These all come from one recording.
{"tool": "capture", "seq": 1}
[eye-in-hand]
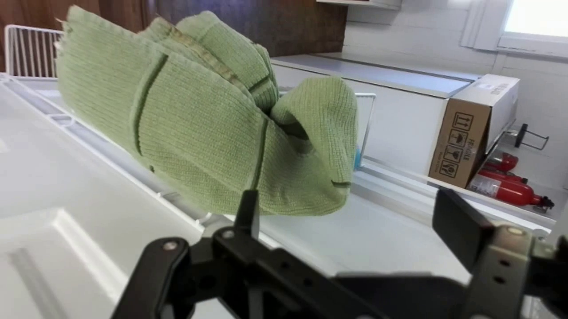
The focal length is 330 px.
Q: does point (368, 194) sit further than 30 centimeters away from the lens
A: Yes
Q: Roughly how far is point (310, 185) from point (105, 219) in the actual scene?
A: ~19.6 centimeters
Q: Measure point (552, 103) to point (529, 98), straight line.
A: About 7.4 centimeters, straight-line.
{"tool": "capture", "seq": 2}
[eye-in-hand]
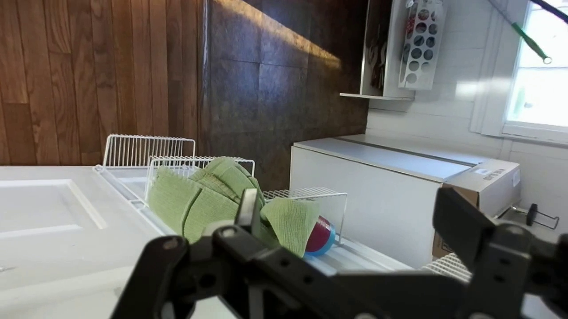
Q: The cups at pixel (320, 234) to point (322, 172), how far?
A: Roughly 91.5 centimeters.
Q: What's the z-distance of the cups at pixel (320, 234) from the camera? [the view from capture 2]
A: I'd estimate 62.2 centimeters.
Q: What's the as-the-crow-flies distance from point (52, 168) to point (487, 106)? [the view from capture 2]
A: Roughly 173.5 centimeters in a straight line.
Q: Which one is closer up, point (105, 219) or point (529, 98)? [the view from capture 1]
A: That's point (105, 219).
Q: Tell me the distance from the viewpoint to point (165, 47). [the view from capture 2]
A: Its depth is about 115.1 centimeters.
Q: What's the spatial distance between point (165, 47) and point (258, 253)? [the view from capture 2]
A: Straight line: 121.3 centimeters.
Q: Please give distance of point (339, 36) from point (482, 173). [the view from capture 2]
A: Somewhere around 96.9 centimeters.
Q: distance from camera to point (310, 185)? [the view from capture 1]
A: 24.1 centimeters, roughly.
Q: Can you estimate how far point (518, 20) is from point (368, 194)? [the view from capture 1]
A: About 130.0 centimeters, straight-line.
